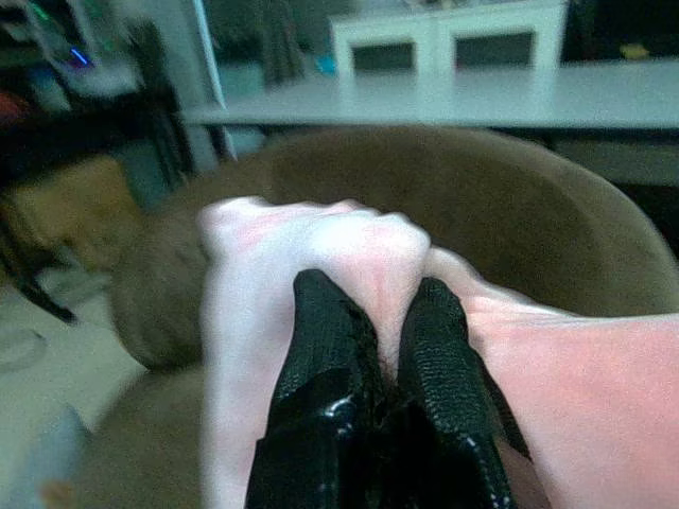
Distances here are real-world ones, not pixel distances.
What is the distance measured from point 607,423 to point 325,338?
5.2 cm

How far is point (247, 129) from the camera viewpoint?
99.4 centimetres

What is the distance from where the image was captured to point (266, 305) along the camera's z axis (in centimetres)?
11.8

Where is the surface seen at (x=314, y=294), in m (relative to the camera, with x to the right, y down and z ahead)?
(-0.005, 0.008, 0.078)

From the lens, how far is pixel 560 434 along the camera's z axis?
76 millimetres

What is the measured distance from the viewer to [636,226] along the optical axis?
1.627 ft

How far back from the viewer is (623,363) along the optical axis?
8.0 cm

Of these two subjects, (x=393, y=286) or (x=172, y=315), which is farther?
(x=172, y=315)

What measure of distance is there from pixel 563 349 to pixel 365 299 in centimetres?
4.2

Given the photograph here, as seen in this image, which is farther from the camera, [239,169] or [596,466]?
[239,169]

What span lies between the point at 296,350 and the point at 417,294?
0.085 feet

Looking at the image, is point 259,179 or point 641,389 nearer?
point 641,389

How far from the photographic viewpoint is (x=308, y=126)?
0.909 metres

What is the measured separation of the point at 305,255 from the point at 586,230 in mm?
504

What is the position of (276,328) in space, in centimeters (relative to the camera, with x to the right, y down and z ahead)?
(-1.7, 2.0, 11.5)

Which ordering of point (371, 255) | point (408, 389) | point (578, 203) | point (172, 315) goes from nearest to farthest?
point (408, 389), point (371, 255), point (578, 203), point (172, 315)

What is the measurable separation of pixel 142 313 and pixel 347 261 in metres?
0.713

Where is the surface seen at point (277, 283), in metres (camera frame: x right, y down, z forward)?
(-0.017, 0.008, 0.115)

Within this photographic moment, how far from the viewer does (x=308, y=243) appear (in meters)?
0.101

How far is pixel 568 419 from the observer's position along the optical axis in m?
0.077

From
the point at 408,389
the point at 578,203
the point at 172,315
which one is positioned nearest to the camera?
the point at 408,389

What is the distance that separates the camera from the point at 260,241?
13.5 centimetres

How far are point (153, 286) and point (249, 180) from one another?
25.2cm
